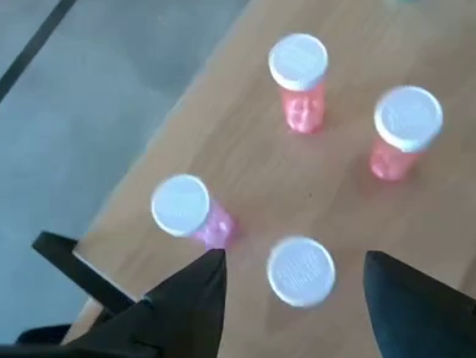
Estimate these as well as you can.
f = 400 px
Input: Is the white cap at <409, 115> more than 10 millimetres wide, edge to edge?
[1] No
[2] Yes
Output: [2]
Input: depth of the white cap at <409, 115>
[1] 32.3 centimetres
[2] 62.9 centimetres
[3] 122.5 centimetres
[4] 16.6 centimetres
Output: [4]
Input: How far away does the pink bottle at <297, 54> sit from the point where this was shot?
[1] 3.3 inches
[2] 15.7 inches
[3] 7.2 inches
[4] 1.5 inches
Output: [3]
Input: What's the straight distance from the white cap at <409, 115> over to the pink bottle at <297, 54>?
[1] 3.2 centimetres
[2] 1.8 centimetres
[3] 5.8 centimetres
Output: [3]
